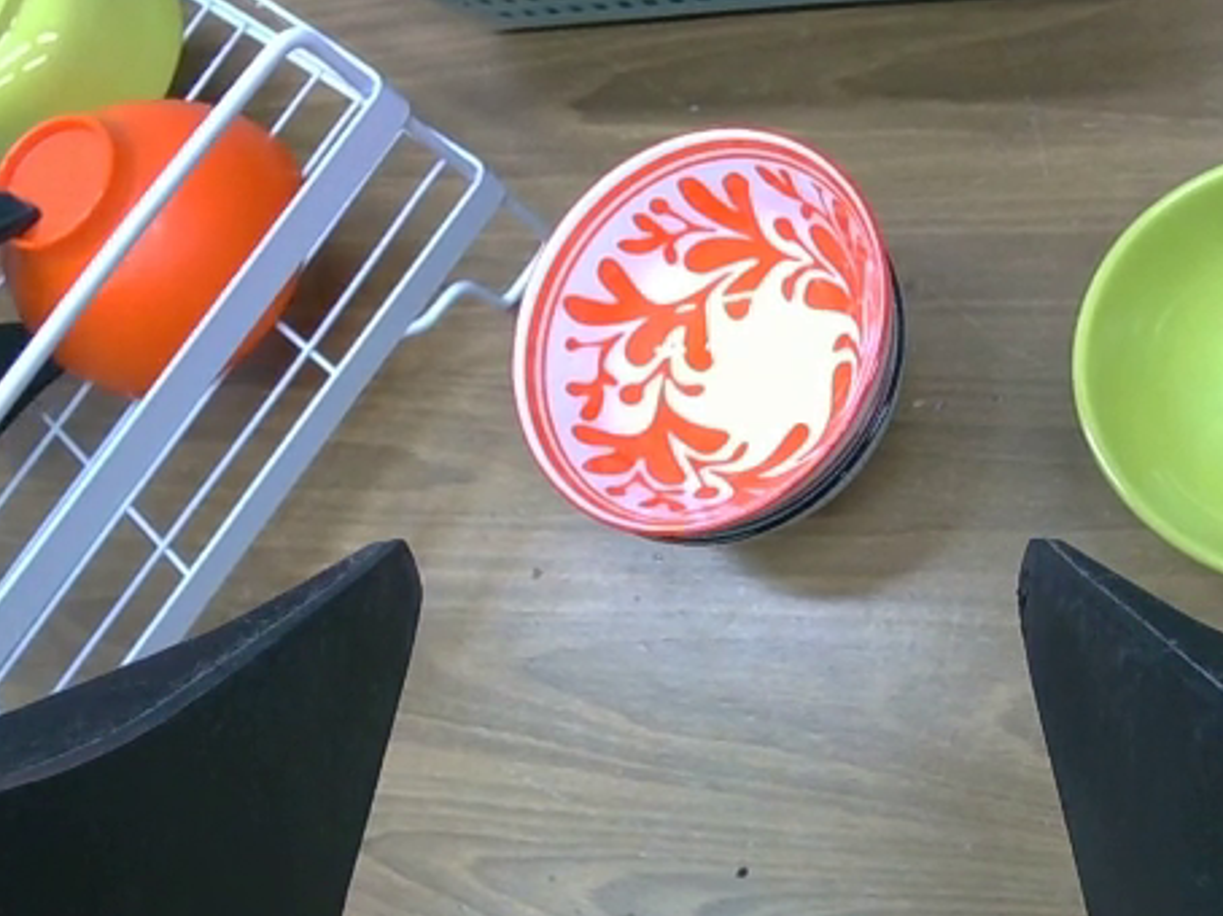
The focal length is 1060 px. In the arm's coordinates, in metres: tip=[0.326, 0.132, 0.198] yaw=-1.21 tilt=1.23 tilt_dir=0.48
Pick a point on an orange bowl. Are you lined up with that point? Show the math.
Orange bowl: at (82, 168)
Spot straight below the gripper: (935, 686)
Error right in the image: about -0.243 m
Error up in the image: about 0.161 m
Image right, in the arm's axes = (cos(yaw), sin(yaw)) = (cos(-1.21), sin(-1.21)) = (0.353, -0.936)
Image up, in the arm's axes = (-sin(yaw), cos(yaw)) = (0.936, 0.353)
Move = error right * image right + error up * image up = -0.243 * (0.353, -0.936) + 0.161 * (0.936, 0.353) = (0.065, 0.284) m
Goal = tip + move = (0.326, 0.132) + (0.065, 0.284) = (0.391, 0.416) m
Distance to move = sqrt(0.065^2 + 0.284^2) = 0.291 m
Lined up (within 0.02 m)? 0.291 >= 0.02, so no
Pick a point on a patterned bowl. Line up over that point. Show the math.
Patterned bowl: at (704, 330)
Spot straight below the gripper: (935, 686)
Error right in the image: about -0.059 m
Error up in the image: about 0.109 m
Image right, in the arm's axes = (cos(yaw), sin(yaw)) = (cos(-1.21), sin(-1.21)) = (0.353, -0.936)
Image up, in the arm's axes = (-sin(yaw), cos(yaw)) = (0.936, 0.353)
Move = error right * image right + error up * image up = -0.059 * (0.353, -0.936) + 0.109 * (0.936, 0.353) = (0.081, 0.094) m
Goal = tip + move = (0.326, 0.132) + (0.081, 0.094) = (0.407, 0.226) m
Distance to move = sqrt(0.081^2 + 0.094^2) = 0.124 m
Lined up before the move (within 0.02 m)? 0.124 >= 0.02, so no
